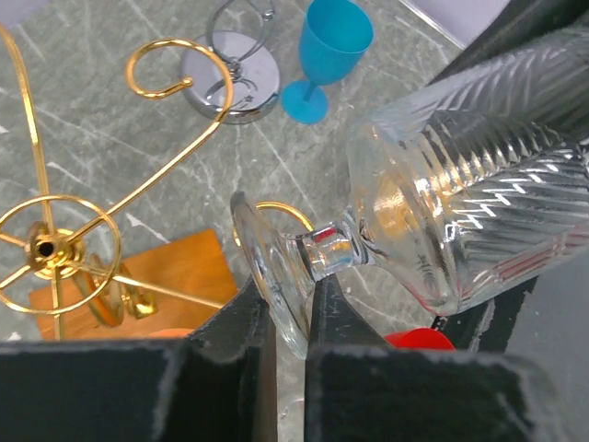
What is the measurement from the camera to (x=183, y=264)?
0.493m

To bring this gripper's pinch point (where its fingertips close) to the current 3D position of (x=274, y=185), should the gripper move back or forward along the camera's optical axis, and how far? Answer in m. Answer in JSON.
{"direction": "forward", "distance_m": 0.419}

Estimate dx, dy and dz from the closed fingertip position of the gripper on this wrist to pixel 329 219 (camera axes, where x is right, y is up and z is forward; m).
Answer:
(0.050, 0.020, 0.425)

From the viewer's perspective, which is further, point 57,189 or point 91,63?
point 91,63

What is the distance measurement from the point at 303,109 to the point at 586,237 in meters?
0.543

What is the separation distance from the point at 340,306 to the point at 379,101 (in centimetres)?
60.9

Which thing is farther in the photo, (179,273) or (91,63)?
(91,63)

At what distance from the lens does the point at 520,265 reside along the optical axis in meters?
0.099

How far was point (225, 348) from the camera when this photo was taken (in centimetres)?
7.3

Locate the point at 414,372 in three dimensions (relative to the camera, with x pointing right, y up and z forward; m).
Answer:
(0.010, -0.012, 0.032)

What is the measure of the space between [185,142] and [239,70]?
0.431 feet

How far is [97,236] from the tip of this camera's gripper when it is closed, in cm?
42.3

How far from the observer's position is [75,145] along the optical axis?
1.708 ft

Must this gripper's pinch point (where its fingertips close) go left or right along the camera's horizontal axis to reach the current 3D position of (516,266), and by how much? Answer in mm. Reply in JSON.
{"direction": "right", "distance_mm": 55}

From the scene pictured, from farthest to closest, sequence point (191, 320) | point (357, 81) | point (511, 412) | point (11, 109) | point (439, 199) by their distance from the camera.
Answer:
1. point (357, 81)
2. point (11, 109)
3. point (191, 320)
4. point (439, 199)
5. point (511, 412)

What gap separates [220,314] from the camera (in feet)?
0.303

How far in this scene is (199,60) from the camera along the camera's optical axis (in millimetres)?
573

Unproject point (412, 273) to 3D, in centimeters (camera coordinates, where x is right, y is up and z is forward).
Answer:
(3.2, -1.4, 10.5)

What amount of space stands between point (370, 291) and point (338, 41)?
0.341 metres

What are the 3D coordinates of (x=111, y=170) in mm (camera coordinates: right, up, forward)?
(-234, 64, 523)

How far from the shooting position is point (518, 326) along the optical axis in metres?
0.598

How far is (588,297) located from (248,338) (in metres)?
0.772

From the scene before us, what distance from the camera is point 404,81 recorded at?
675 millimetres

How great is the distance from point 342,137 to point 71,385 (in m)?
0.608

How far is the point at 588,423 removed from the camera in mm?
584

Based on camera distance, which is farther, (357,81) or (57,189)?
(357,81)

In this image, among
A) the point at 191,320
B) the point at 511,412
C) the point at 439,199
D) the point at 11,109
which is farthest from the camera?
the point at 11,109
